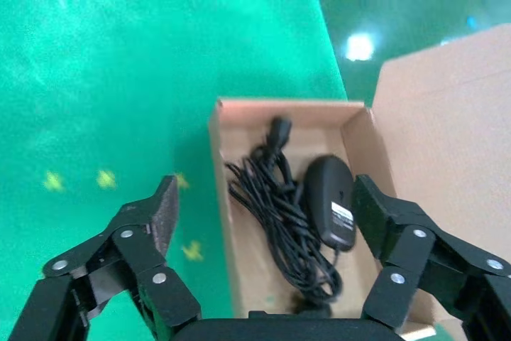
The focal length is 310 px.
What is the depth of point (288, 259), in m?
0.308
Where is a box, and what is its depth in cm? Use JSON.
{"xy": [219, 155], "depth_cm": 30.5}
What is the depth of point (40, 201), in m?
0.266
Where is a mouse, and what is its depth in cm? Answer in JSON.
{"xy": [331, 201], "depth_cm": 32.9}
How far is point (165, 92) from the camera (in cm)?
34.6
